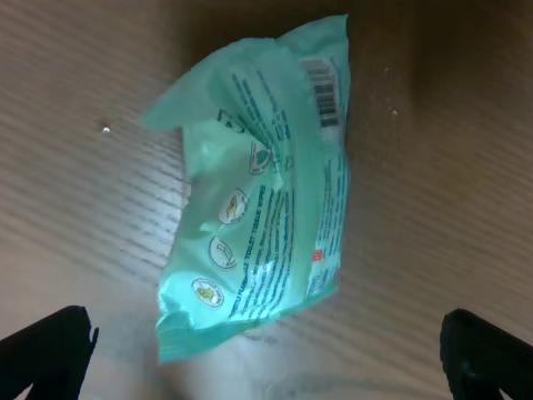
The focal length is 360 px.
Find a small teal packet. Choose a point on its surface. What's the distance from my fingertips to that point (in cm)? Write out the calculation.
Where the fingertips would meet: pixel (260, 328), depth ≈ 9.5 cm
Small teal packet: pixel (255, 105), depth ≈ 11.0 cm
Forward = object depth - fingertip depth = 11.0 - 9.5 = 1.5 cm
Right of the fingertips ≈ -0.2 cm
Down from the fingertips ≈ -6.3 cm
Distance = √(forward² + right² + down²) = √(1.5² + (-0.2)² + (-6.3)²) = 6.5 cm
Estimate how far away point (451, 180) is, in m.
0.16
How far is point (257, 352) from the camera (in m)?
0.19
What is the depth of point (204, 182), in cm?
12.6
